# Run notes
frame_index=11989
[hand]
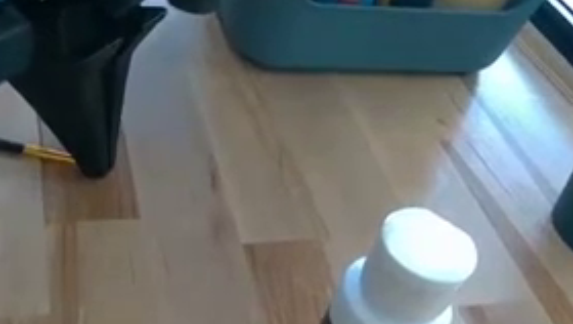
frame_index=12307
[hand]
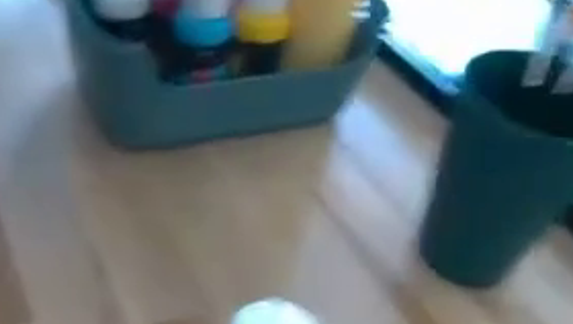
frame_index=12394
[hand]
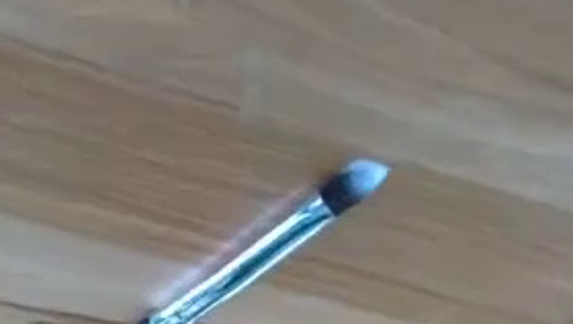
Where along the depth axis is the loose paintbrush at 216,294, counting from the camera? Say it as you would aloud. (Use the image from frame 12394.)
thirteen centimetres
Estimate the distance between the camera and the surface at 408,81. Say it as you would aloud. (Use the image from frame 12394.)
twelve centimetres
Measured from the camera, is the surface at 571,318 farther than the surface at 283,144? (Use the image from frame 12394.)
yes
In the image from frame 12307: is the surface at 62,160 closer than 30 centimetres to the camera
no
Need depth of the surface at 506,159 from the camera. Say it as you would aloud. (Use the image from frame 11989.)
forty centimetres
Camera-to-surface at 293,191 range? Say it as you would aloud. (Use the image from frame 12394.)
twelve centimetres
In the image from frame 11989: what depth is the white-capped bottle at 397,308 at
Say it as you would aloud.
nineteen centimetres
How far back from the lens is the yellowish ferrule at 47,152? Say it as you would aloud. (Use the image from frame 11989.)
thirty-one centimetres
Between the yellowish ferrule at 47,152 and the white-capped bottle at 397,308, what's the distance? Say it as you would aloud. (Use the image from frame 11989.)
twenty centimetres
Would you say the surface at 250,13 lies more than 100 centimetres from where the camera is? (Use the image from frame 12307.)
no
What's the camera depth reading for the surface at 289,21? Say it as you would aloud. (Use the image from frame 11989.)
thirty-eight centimetres
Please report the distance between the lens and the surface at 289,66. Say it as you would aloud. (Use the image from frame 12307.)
forty-five centimetres
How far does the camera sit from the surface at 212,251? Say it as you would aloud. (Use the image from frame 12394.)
twelve centimetres
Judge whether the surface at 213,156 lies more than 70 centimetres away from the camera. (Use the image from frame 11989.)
no
